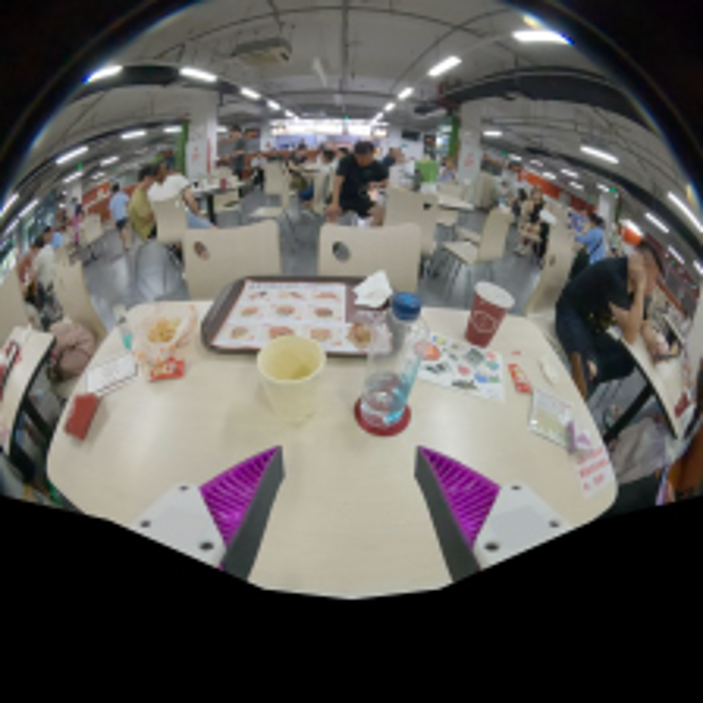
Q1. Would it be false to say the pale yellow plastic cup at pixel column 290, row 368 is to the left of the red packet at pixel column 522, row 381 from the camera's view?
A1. no

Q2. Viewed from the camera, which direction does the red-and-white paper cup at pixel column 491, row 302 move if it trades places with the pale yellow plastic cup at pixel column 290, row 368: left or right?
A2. left

